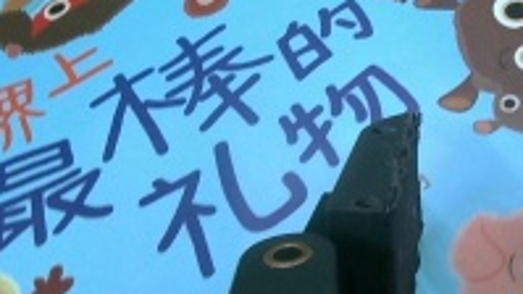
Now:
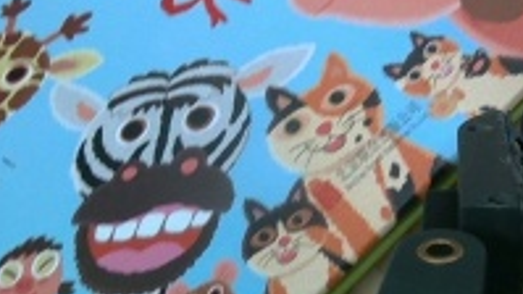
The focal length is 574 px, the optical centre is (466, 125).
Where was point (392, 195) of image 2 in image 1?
out of view
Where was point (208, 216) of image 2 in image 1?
out of view
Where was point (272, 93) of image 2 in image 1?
out of view
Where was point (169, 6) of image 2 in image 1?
out of view
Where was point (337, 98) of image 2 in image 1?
out of view
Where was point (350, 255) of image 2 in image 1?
out of view
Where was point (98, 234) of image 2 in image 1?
out of view
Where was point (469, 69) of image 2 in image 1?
out of view
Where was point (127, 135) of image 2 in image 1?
out of view
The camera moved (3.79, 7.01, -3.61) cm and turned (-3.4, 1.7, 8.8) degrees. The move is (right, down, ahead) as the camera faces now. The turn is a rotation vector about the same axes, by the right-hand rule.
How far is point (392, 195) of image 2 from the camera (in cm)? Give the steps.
In image 1: out of view, so can't triangulate
Depth by eye: about 10.9 cm
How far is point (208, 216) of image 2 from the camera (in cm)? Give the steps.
In image 1: out of view, so can't triangulate
Depth by eye: about 11.2 cm
